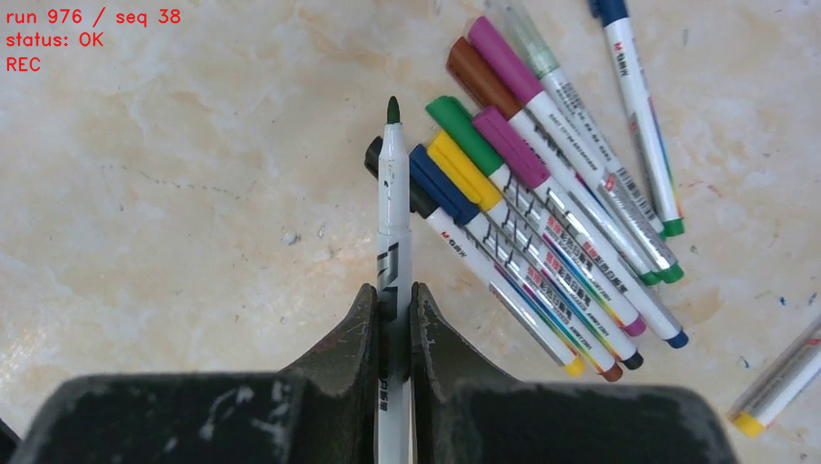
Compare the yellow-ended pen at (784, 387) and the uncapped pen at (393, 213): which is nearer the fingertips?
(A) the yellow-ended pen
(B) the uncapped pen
B
